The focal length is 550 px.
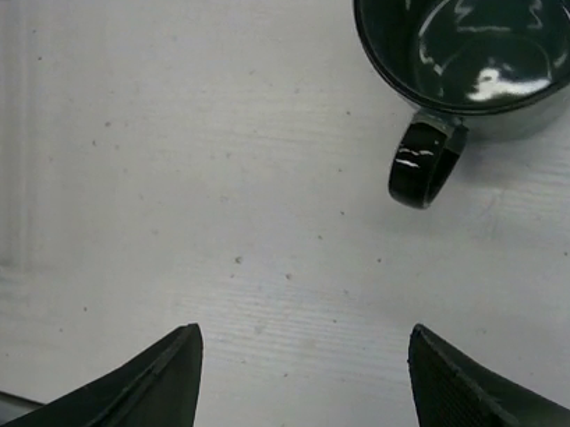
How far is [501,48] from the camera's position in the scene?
0.839ft

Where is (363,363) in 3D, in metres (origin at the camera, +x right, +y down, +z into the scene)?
(0.041, 0.078, 0.280)

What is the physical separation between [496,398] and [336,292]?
19.7cm

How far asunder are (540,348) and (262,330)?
14.3 cm

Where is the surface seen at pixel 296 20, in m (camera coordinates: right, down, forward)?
(0.006, -0.103, 0.303)

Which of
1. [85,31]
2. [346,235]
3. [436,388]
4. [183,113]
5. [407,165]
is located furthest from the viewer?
[85,31]

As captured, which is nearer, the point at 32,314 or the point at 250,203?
the point at 250,203

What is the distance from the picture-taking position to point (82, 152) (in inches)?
14.03

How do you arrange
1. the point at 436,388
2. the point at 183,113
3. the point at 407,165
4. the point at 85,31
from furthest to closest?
the point at 85,31 > the point at 183,113 > the point at 407,165 > the point at 436,388

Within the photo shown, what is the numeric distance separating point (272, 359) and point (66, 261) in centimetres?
15.5

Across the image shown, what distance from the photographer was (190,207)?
0.324 meters

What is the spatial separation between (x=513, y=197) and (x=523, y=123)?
0.157 feet

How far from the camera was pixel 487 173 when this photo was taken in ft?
0.855

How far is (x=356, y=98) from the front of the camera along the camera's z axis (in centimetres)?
28.8

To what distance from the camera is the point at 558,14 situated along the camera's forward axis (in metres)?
0.245

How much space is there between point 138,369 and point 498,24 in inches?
8.93

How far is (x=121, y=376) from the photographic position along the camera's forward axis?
0.106 metres

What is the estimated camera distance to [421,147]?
19.7cm

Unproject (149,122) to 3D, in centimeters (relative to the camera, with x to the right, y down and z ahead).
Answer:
(-8.1, -5.4, 33.7)

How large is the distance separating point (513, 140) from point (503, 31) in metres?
0.050

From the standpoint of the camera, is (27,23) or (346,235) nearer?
(346,235)

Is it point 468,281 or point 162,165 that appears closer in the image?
point 468,281

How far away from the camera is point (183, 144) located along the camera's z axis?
32.7 centimetres
